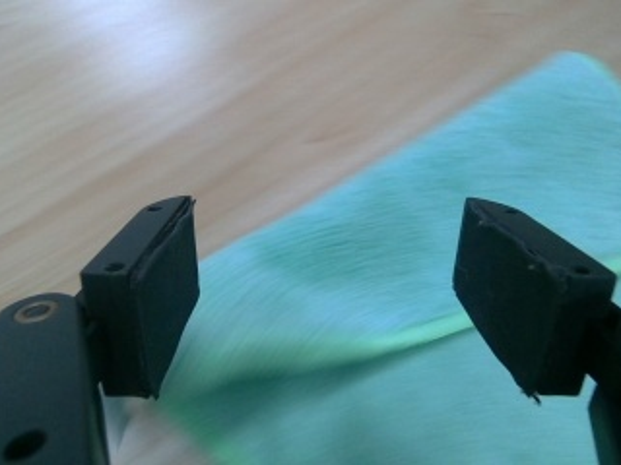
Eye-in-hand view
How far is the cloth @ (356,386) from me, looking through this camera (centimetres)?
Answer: Around 16 centimetres.
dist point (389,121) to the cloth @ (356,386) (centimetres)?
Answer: It's about 13 centimetres.
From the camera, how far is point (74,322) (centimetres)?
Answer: Estimated at 7 centimetres.
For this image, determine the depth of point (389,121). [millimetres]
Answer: About 211 millimetres from the camera.
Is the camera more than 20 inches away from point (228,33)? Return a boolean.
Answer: false
